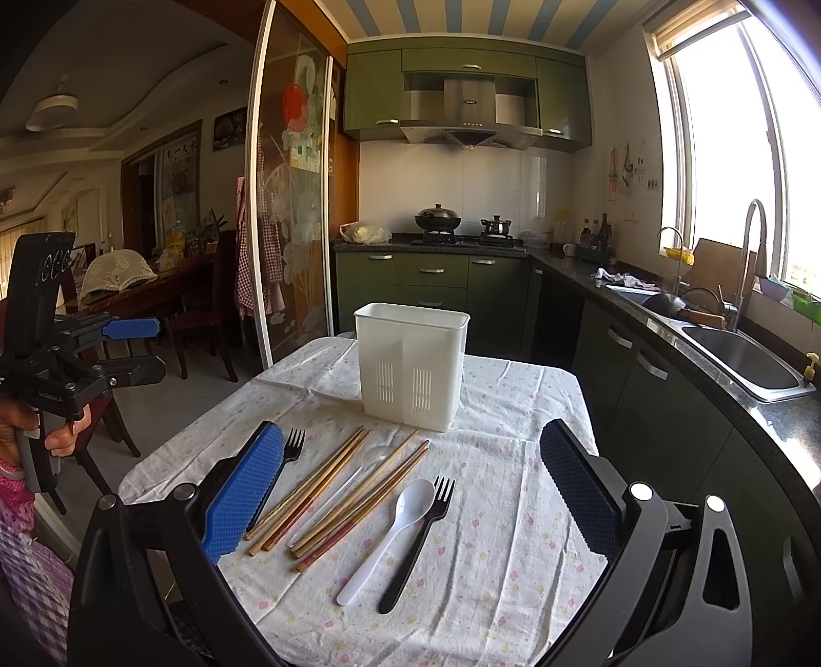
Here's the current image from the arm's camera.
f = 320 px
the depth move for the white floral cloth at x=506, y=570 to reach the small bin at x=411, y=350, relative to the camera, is farther
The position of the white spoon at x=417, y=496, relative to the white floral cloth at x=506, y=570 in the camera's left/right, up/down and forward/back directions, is 8 centimeters left, 4 centimeters up and 9 centimeters forward.
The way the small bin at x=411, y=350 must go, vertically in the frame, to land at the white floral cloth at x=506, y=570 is down.
